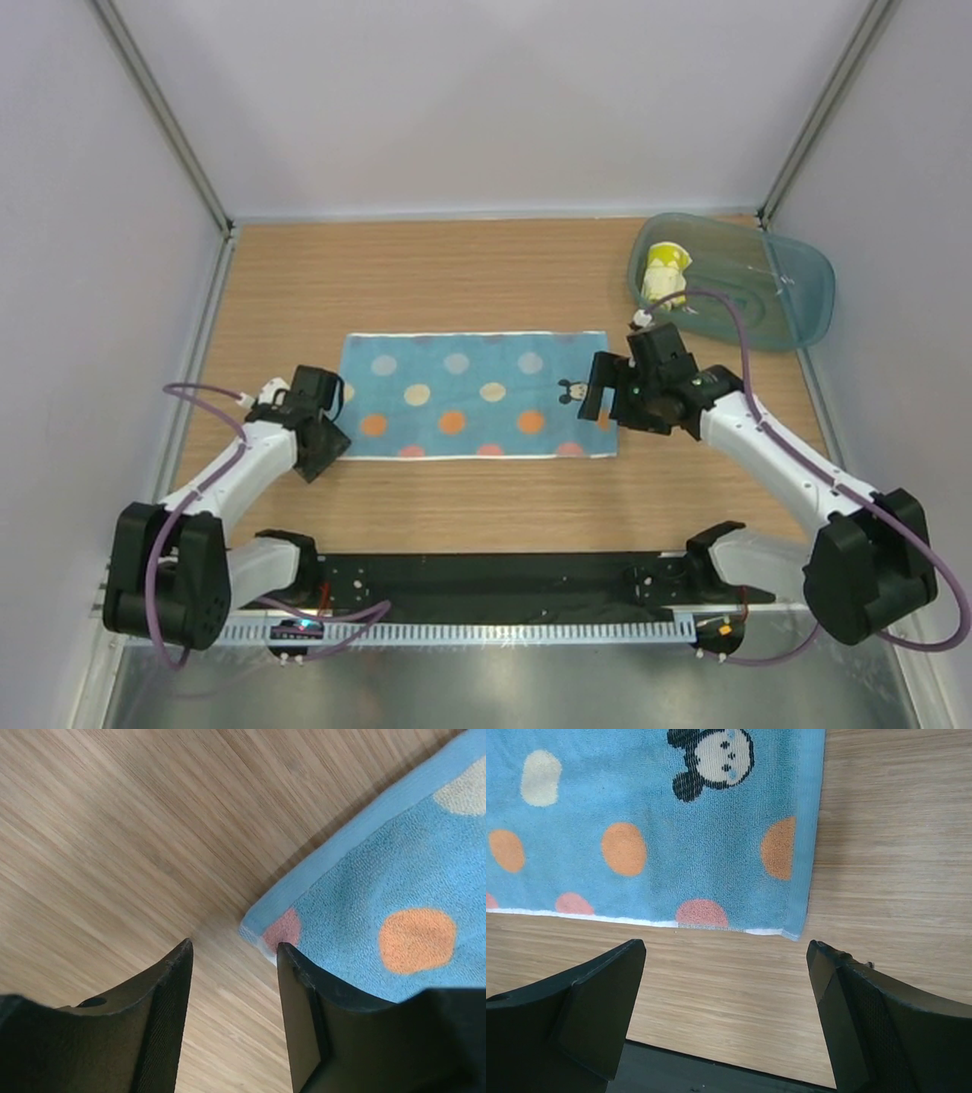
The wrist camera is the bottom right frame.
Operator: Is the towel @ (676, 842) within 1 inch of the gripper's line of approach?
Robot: no
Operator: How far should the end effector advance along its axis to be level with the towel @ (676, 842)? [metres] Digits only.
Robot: 0.102
